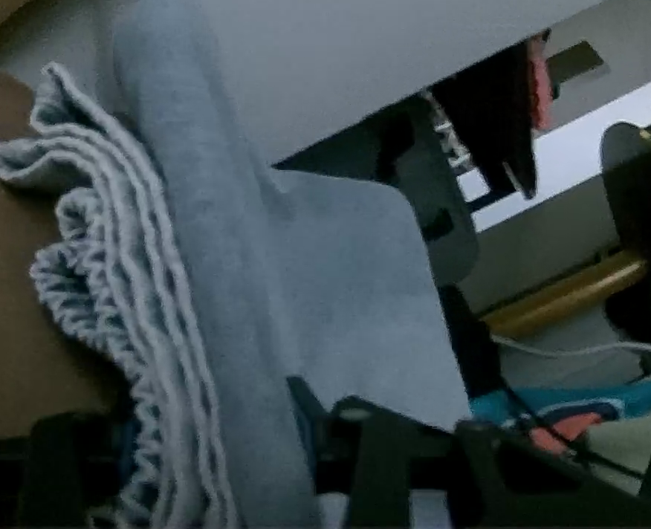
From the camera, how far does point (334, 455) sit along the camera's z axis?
0.105 meters

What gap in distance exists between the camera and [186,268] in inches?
5.24

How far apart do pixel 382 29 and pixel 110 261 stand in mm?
281

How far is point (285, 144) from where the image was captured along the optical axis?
0.402 m

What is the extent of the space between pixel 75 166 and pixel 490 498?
5.31 inches

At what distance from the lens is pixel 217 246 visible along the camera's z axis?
5.28 inches

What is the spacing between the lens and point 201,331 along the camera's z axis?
13.0cm

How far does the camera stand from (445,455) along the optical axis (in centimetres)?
9.6

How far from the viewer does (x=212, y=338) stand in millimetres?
130

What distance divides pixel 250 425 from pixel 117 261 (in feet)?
0.175

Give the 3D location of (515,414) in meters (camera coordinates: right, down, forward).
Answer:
(0.143, 0.108, 0.377)

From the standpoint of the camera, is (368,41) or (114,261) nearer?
(114,261)

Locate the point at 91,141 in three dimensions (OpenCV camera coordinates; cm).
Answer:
(-6.5, -3.5, 14.0)

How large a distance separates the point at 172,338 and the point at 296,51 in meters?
0.266

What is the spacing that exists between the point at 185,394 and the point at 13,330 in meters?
0.053

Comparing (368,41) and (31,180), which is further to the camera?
(368,41)

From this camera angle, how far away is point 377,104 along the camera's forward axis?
399 mm

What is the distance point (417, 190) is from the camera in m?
0.734

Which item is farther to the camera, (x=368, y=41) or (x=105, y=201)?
(x=368, y=41)

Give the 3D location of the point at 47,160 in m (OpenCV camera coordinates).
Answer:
(-0.081, -0.031, 0.145)

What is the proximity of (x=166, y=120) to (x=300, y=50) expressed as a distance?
22.6 centimetres
